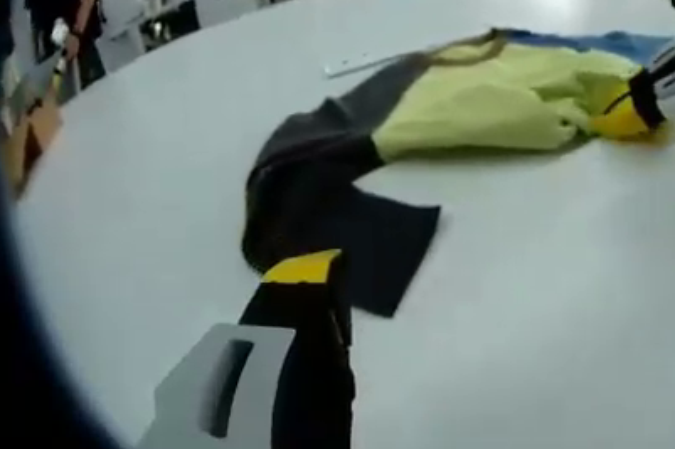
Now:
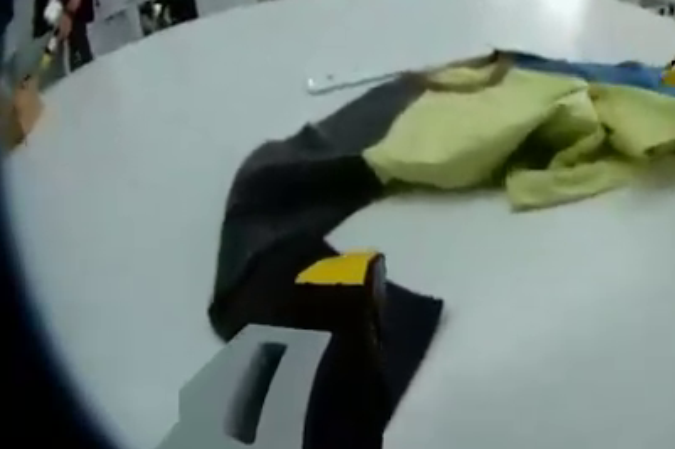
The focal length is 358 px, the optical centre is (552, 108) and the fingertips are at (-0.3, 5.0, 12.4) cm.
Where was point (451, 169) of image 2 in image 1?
[459, 135]
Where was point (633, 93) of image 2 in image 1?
[621, 59]
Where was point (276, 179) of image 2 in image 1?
[300, 151]
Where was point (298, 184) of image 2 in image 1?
[320, 155]
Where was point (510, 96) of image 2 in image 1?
[508, 67]
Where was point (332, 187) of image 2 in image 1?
[353, 152]
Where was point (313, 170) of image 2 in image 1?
[332, 143]
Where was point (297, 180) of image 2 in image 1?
[318, 152]
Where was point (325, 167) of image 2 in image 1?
[343, 140]
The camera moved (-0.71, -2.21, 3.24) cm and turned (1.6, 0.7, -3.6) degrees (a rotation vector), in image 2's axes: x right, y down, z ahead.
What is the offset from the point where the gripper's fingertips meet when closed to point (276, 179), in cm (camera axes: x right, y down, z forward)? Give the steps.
In image 1: (300, 151)
Lens distortion: too large to triangulate
Estimated depth ≈ 20.8 cm
Right of the camera ≈ -20.9 cm
Down from the camera ≈ 5.4 cm
Offset = (right, down, depth) - fingertips = (-20.9, 5.4, 20.8) - (-0.3, 5.0, 12.4) = (-20.6, 0.4, 8.4) cm
Between the fingers? no
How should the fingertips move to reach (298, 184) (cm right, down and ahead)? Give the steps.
In image 1: (320, 155)
Lens distortion: too large to triangulate
Estimated depth ≈ 21.2 cm
Right of the camera ≈ -18.8 cm
Down from the camera ≈ 5.6 cm
Offset = (right, down, depth) - fingertips = (-18.8, 5.6, 21.2) - (-0.3, 5.0, 12.4) = (-18.5, 0.6, 8.8) cm
Between the fingers? no
